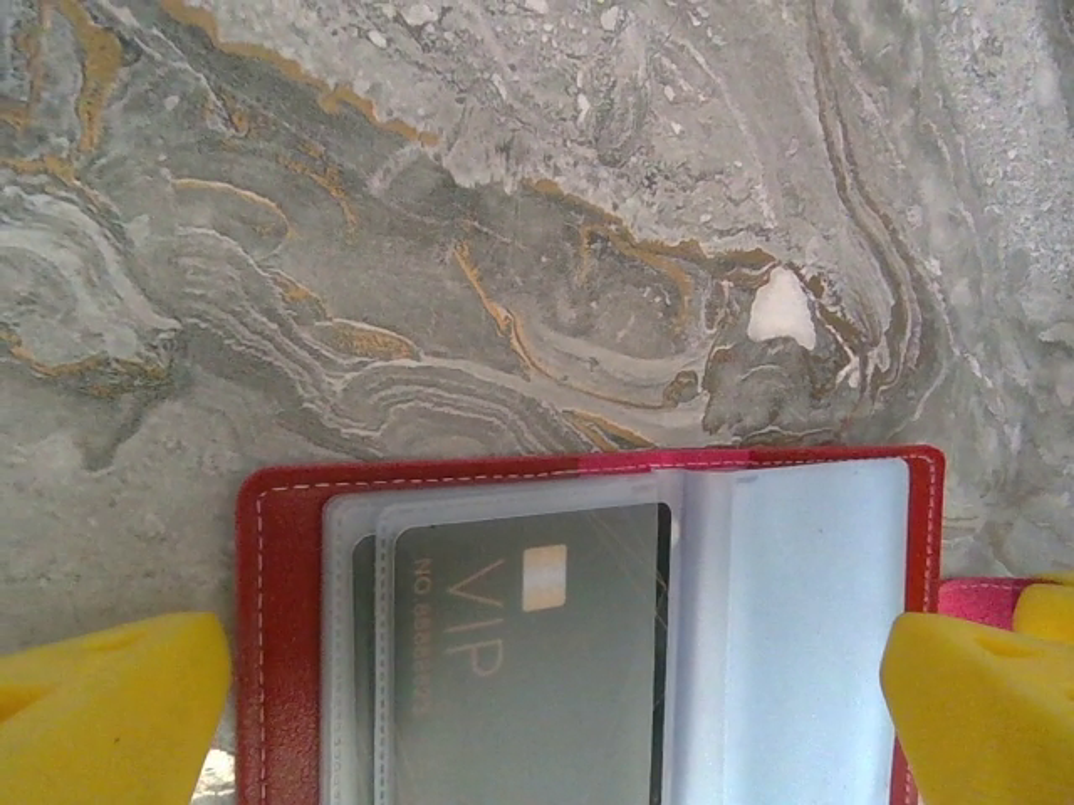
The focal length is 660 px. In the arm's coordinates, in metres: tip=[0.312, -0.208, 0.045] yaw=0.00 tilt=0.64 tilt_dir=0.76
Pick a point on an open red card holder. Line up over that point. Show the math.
Open red card holder: pixel (277, 638)
Where the gripper would land: (498, 610)
Offset right in the picture ≈ -0.034 m
Offset up in the picture ≈ 0.000 m
Picture right, in the arm's axes = (cos(yaw), sin(yaw)) = (cos(0.00), sin(0.00)) = (1.000, 0.000)
Picture up, in the arm's axes = (-sin(yaw), cos(yaw)) = (0.000, 1.000)
Move = offset right · picture right + offset up · picture up = -0.034 · (1.000, 0.000) + 0.000 · (0.000, 1.000) = (-0.034, 0.000) m
Target = tip + move = (0.312, -0.208) + (-0.034, 0.000) = (0.278, -0.208) m
Distance to move = √((-0.034)² + 0.000²) = 0.034 m
Already lined up (within 0.02 m)? 0.034 ≥ 0.02, so no
